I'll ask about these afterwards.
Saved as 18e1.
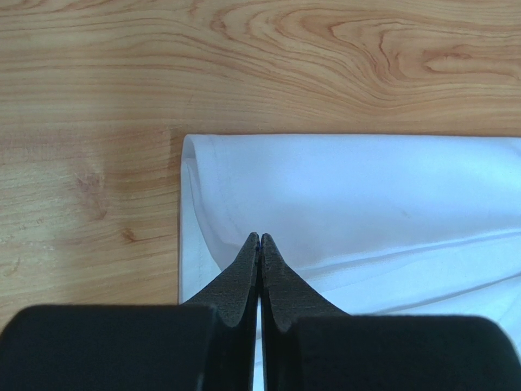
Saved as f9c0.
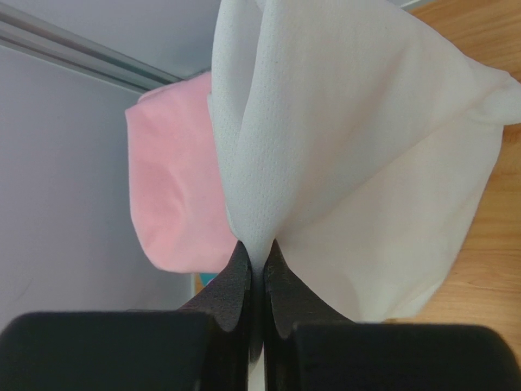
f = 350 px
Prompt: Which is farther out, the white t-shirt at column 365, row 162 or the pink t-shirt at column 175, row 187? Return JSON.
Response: {"value": "pink t-shirt"}

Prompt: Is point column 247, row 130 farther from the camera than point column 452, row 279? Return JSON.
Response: {"value": false}

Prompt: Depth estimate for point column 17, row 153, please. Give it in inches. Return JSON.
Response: {"value_in": 14.6}

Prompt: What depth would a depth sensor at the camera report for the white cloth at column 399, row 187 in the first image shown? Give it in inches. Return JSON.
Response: {"value_in": 9.9}

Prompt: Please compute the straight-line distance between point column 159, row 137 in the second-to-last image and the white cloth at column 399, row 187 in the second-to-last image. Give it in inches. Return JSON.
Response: {"value_in": 6.6}

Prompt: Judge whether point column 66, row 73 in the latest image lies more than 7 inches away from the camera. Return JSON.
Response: {"value": true}

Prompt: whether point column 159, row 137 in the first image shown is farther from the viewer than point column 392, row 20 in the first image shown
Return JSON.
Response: {"value": false}

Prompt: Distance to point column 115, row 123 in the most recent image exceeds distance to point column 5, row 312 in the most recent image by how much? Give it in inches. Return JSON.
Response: {"value_in": 4.6}

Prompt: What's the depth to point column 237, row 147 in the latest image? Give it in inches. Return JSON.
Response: {"value_in": 5.0}

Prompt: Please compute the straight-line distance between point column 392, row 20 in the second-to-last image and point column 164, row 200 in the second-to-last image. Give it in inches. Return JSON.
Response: {"value_in": 7.6}

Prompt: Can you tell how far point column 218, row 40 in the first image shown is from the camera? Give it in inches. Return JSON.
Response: {"value_in": 7.7}

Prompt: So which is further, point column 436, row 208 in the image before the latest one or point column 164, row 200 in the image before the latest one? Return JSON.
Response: {"value": "point column 436, row 208 in the image before the latest one"}

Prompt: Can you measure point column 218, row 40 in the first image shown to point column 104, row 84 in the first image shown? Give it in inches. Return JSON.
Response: {"value_in": 2.6}

